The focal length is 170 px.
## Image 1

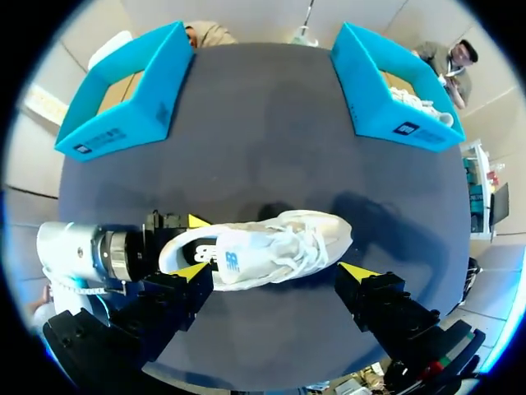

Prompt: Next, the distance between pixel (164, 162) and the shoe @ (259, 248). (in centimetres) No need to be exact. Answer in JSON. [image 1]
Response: {"value_cm": 26}

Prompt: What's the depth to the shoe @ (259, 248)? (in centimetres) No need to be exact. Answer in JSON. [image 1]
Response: {"value_cm": 21}

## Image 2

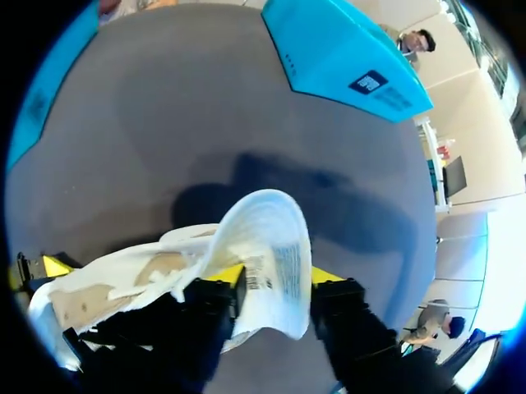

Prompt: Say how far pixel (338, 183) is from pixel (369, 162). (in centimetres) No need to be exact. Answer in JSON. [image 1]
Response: {"value_cm": 10}

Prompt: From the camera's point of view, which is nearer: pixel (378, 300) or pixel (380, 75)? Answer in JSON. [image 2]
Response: {"value": "pixel (380, 75)"}

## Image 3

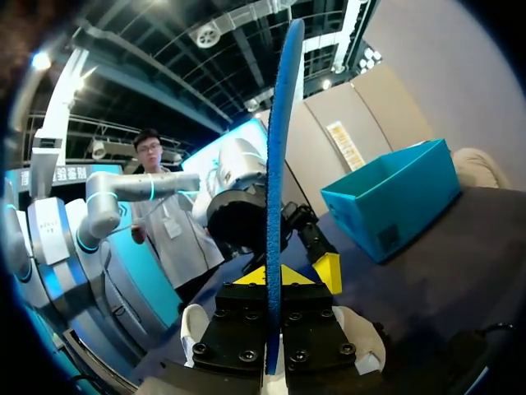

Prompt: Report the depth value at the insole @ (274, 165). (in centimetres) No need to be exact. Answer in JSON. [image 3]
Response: {"value_cm": 7}

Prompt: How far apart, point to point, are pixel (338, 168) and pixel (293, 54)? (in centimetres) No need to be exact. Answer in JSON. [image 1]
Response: {"value_cm": 35}

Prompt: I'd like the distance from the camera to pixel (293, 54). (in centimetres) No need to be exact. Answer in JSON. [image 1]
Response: {"value_cm": 35}

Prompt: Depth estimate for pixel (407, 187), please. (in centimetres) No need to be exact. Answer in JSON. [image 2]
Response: {"value_cm": 34}

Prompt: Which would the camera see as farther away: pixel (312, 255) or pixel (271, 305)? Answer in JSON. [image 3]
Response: {"value": "pixel (312, 255)"}

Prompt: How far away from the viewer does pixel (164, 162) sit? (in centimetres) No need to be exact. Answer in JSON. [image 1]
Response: {"value_cm": 29}

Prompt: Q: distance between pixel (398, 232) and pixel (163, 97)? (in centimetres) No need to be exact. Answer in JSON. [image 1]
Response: {"value_cm": 58}

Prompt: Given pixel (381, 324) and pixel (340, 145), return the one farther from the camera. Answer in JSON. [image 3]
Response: {"value": "pixel (340, 145)"}

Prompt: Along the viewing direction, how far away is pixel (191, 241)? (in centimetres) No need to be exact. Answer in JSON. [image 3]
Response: {"value_cm": 90}

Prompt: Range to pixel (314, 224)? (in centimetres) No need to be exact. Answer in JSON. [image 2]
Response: {"value_cm": 20}

